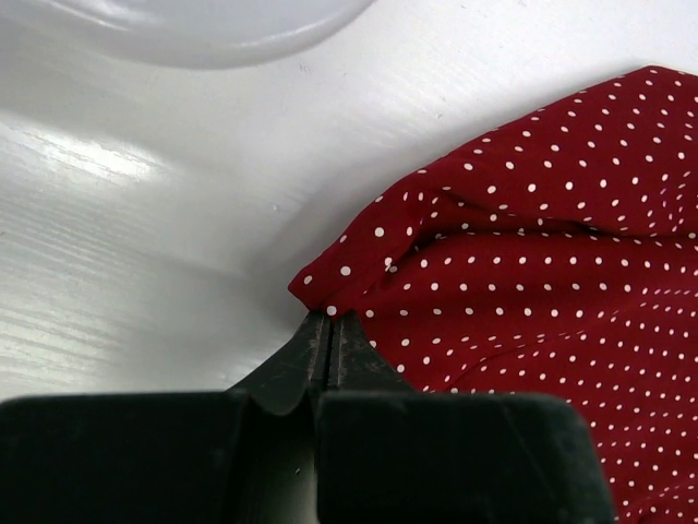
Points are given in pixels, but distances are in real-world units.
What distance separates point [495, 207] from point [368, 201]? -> 5.1 cm.
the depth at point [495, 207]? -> 17.0 cm.
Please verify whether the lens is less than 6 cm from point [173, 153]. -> No.
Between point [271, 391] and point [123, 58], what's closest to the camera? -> Point [271, 391].
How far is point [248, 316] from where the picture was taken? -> 16.1 cm.
